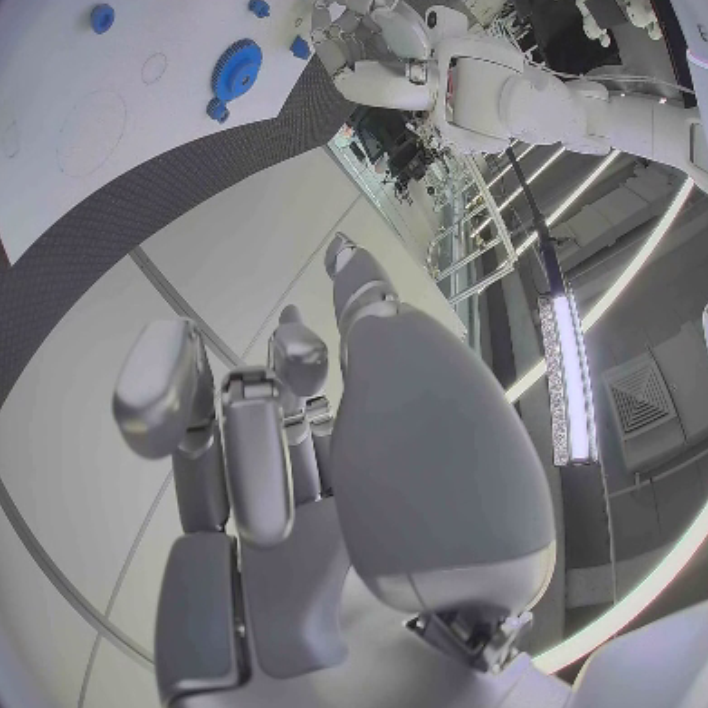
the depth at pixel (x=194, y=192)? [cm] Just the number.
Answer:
30.9
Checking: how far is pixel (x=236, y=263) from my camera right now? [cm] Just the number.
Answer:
93.3
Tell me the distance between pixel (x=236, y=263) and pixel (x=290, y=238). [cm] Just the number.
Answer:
27.1
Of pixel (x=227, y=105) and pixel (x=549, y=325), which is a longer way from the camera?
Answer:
pixel (x=549, y=325)
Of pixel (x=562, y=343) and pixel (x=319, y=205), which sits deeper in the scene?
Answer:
pixel (x=319, y=205)
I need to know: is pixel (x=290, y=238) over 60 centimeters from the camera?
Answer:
Yes.
